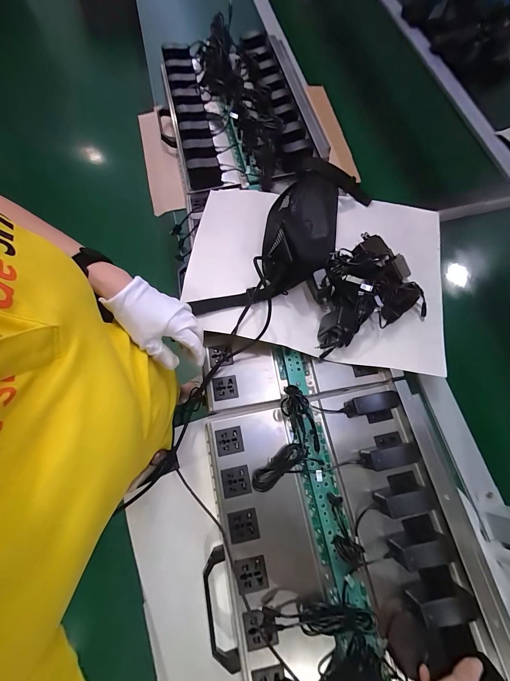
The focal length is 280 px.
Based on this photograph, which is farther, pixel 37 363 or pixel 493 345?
pixel 493 345

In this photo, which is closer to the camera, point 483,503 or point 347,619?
point 347,619

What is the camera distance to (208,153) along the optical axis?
2.022 feet

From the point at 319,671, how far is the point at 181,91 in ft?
3.626

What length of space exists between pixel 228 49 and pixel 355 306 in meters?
0.772

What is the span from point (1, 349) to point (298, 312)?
42.3cm

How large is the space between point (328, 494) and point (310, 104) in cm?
86.4

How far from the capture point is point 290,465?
41.5 centimetres

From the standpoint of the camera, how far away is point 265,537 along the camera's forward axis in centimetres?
40.5

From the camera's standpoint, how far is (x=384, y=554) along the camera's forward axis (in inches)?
15.55

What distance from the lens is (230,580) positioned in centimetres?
39.2

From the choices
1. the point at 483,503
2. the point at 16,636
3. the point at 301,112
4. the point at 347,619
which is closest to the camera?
the point at 16,636

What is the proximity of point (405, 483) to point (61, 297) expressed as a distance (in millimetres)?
512

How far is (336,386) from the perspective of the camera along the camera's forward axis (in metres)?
0.492

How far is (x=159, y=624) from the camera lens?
0.399 metres

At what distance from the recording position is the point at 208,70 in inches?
30.30

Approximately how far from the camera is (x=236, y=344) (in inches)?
19.03

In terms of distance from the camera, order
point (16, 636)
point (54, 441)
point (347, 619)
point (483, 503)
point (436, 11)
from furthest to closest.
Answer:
point (436, 11), point (483, 503), point (347, 619), point (54, 441), point (16, 636)

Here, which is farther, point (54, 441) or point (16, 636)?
point (54, 441)

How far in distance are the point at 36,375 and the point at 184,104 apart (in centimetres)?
75.9

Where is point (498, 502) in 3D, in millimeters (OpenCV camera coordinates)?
(411, 273, 470)

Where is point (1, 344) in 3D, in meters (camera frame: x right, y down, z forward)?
(-0.151, 0.002, 0.166)

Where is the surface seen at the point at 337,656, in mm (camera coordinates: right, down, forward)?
(107, 409, 361)
